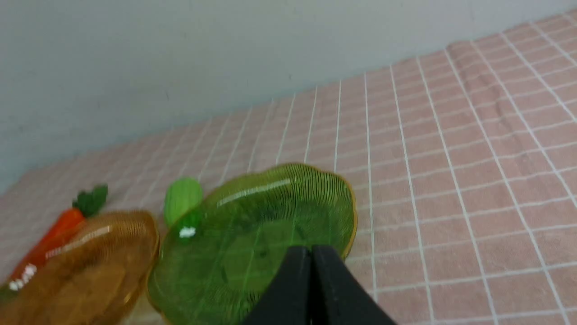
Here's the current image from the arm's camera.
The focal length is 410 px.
[request] How much more depth does pixel (98,135) have than pixel (276,132)?
[reply] 24.1 cm
[request] Is pixel (219,30) or is pixel (468,232) the farther one from the camera?
[reply] pixel (219,30)
[request] what's the real distance pixel (468,232) to pixel (263,20)
[reply] 51.5 cm
[request] Farther one, pixel (263,20) or pixel (98,296)?
[reply] pixel (263,20)
